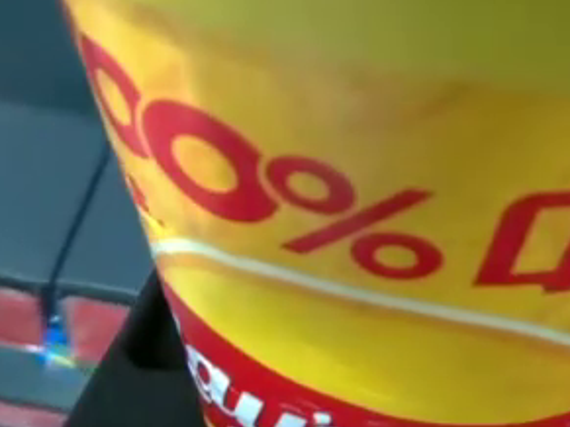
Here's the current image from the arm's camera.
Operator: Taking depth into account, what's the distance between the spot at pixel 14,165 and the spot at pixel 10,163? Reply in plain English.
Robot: The straight-line distance between the spot at pixel 14,165 and the spot at pixel 10,163 is 3 mm.
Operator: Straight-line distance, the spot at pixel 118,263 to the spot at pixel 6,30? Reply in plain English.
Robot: The spot at pixel 118,263 and the spot at pixel 6,30 sit about 235 mm from each other.
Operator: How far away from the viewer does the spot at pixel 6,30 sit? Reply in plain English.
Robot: From where the picture was taken, the spot at pixel 6,30 is about 510 mm away.
